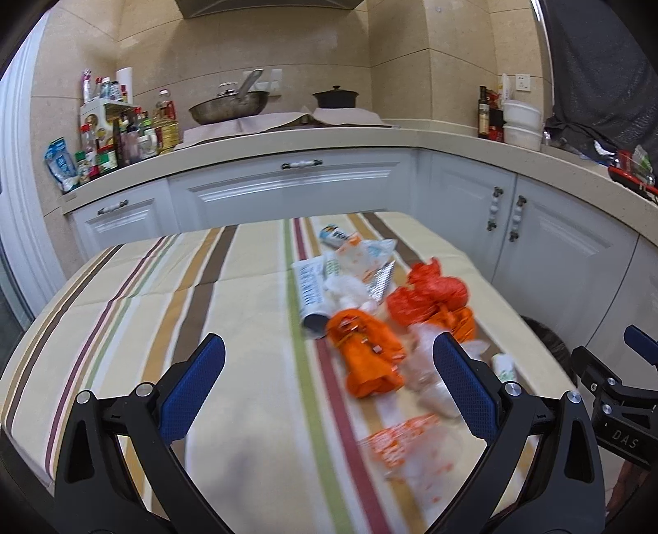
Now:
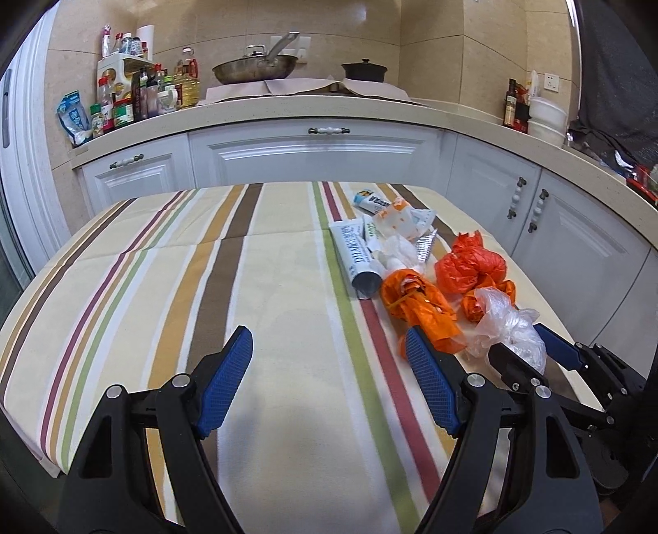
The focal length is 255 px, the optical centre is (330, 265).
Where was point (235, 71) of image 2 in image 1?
[209, 111]
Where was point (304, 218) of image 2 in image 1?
[272, 259]
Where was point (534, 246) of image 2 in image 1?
[517, 255]
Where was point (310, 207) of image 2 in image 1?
[278, 247]
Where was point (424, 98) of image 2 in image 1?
[397, 118]
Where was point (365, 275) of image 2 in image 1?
[313, 316]
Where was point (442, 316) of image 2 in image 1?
[375, 356]
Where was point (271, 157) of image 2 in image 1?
[248, 195]
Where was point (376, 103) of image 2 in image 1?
[345, 131]
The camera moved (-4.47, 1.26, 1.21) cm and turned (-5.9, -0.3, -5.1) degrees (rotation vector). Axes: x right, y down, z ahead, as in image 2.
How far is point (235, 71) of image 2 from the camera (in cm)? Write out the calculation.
Match in image 1: (209, 111)
Lens distortion: too large to triangulate
Depth ≈ 60.8 cm
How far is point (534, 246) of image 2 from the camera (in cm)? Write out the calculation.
Match in image 1: (517, 255)
Lens distortion: too large to triangulate
Depth ≈ 48.3 cm
